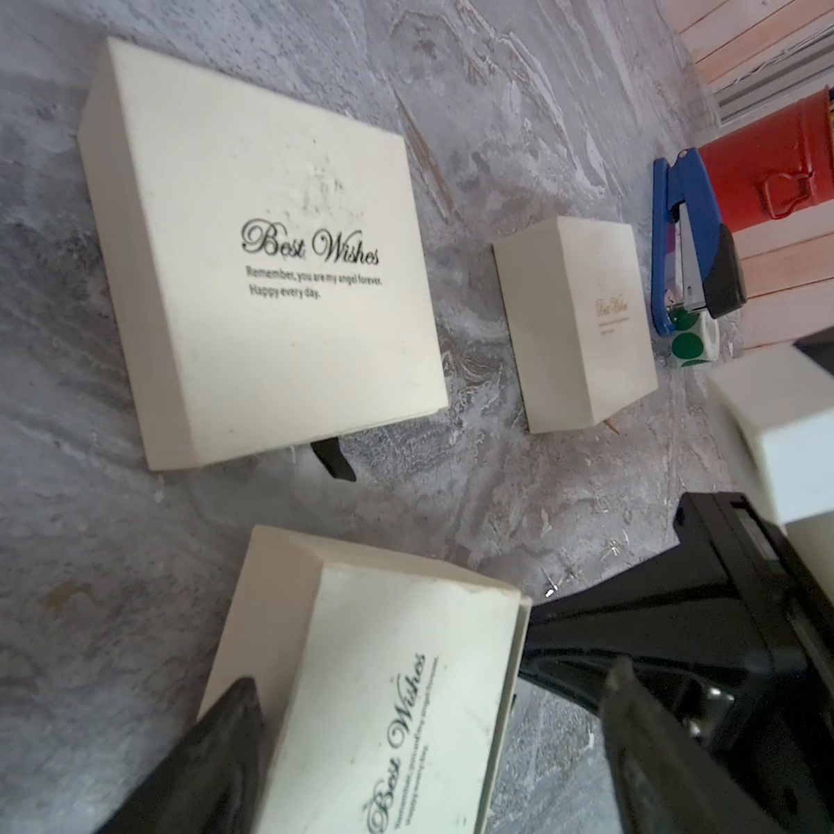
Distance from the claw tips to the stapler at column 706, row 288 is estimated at 368 millimeters.
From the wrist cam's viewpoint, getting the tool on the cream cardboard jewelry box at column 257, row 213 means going up.
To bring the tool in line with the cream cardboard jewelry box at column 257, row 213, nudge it left.
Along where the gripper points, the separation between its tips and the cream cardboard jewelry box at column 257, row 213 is 54 millimeters.
